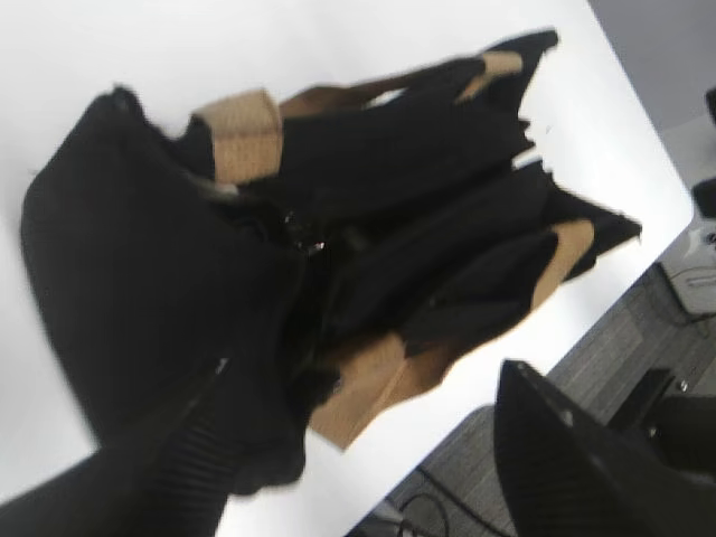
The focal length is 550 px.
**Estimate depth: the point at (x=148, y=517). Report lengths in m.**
Roughly 0.073 metres

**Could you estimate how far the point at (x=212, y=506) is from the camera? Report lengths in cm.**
Roughly 10.1 centimetres

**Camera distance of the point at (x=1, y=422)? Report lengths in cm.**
Roughly 22.2 centimetres

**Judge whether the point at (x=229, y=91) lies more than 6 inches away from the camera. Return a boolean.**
True

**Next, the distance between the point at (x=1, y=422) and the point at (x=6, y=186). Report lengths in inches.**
Roughly 3.8 inches

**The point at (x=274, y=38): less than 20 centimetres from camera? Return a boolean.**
False

